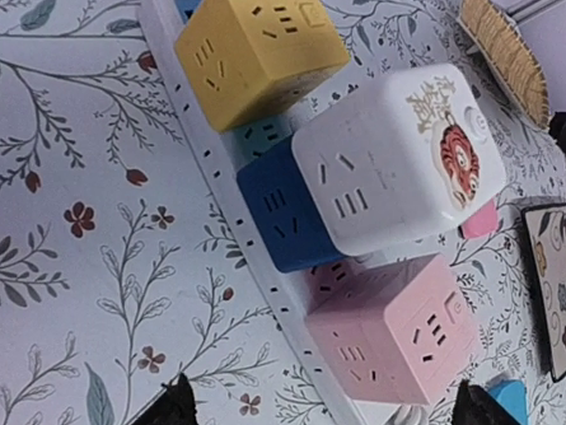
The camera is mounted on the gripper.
Would you say the spot at x=443, y=125 is behind the spot at x=66, y=125, depth-wise, from the camera's view?
Answer:
No
The spot at x=270, y=205 or the spot at x=515, y=120: which one is farther away from the camera?
Answer:
The spot at x=515, y=120
From where the camera stands, is the spot at x=403, y=363 or the spot at x=427, y=19 closer?
Answer:
The spot at x=403, y=363
Depth reading at the spot at x=62, y=396? Say it as you would aloud.
Answer:
One hundred seventy-eight millimetres
